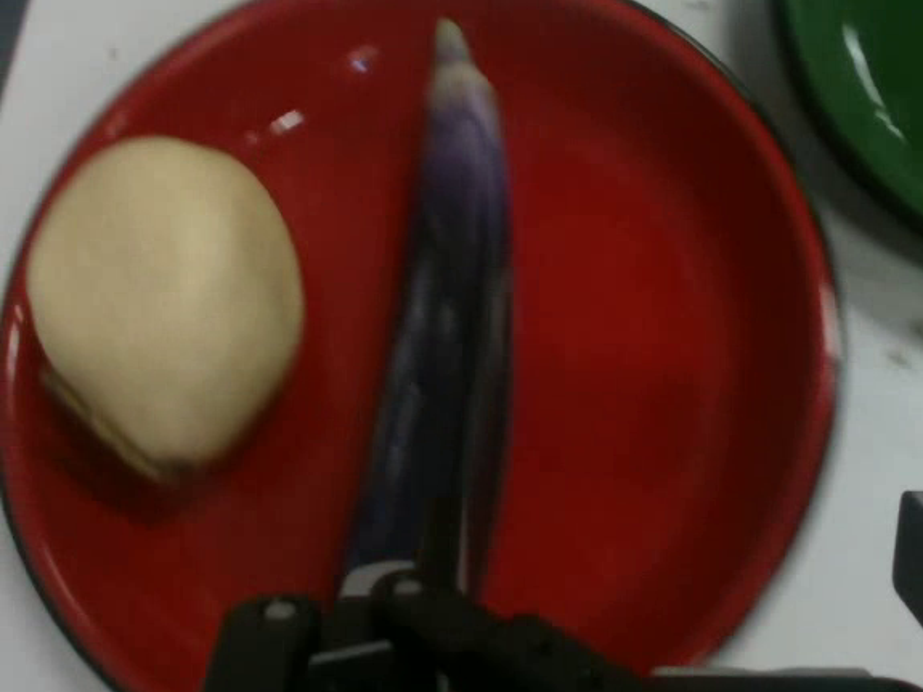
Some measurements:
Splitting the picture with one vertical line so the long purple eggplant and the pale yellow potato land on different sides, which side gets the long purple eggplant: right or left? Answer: right
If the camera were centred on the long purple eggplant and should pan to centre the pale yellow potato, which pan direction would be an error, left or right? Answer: right
